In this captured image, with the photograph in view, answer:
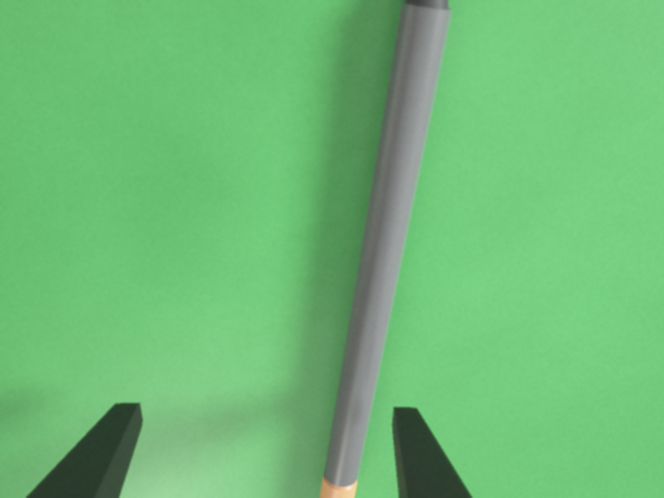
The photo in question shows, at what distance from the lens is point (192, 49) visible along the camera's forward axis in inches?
3.66

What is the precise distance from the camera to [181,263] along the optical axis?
0.359 feet

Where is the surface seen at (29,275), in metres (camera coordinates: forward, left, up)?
(0.110, 0.054, -0.005)

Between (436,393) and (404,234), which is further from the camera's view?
(436,393)

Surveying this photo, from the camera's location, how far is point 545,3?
9.1 cm

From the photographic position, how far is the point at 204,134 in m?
0.099

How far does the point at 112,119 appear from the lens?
0.098 meters

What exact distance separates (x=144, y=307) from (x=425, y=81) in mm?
65

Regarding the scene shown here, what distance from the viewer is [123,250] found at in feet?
0.355

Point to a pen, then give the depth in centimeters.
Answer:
[385, 231], 9.9 centimeters

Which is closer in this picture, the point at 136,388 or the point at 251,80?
the point at 251,80

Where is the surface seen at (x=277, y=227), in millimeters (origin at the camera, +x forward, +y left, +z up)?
(107, 9, 4)

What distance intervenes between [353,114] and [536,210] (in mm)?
36

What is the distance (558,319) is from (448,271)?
0.024 metres

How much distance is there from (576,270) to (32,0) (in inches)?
3.90

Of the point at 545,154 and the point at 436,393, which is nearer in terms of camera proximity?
the point at 545,154

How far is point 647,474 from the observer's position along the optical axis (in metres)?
0.135

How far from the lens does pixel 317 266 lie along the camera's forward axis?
11.0 cm
